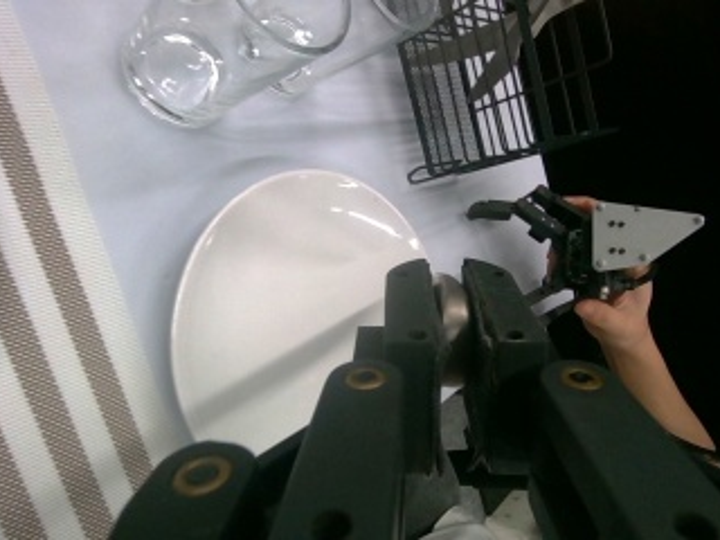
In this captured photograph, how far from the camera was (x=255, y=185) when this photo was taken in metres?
0.273

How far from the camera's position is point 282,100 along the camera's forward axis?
1.050 ft

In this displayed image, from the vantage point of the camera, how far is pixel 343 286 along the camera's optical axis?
0.330m

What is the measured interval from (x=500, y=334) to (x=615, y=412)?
0.071 feet

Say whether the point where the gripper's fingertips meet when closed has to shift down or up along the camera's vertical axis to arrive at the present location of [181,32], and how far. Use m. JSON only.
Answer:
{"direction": "up", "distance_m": 0.112}

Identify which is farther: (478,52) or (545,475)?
(478,52)

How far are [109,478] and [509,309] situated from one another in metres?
0.224

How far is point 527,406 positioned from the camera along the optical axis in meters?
0.077

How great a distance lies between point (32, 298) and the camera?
0.726 ft

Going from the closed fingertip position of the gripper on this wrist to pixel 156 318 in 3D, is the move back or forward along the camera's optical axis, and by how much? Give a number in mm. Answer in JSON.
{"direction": "forward", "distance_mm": 143}

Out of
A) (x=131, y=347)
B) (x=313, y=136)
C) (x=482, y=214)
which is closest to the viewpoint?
(x=131, y=347)

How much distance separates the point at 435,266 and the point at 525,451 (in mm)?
339

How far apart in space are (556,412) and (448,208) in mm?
382

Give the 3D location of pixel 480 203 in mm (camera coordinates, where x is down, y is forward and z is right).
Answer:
(-60, 435, 110)

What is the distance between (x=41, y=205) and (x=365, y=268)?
188mm

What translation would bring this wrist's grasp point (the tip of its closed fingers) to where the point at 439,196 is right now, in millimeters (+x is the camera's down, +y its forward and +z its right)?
(-72, 312, 52)

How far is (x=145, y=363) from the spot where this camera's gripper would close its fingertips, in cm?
18.9

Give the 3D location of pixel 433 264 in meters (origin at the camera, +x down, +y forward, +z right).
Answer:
(-0.005, 0.413, 0.063)

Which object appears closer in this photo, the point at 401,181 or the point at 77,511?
the point at 77,511

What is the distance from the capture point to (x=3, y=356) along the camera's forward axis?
21.3 centimetres

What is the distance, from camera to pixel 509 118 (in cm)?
51.4

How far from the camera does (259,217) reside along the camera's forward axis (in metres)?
0.283

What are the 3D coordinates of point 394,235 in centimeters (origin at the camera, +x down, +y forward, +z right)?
(-2.5, 35.3, 2.6)

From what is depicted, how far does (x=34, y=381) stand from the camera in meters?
0.219

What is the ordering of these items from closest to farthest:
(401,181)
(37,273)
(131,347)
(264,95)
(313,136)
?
(37,273) < (131,347) < (264,95) < (313,136) < (401,181)

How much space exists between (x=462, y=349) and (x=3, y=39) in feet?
0.804

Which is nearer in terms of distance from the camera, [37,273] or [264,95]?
[37,273]
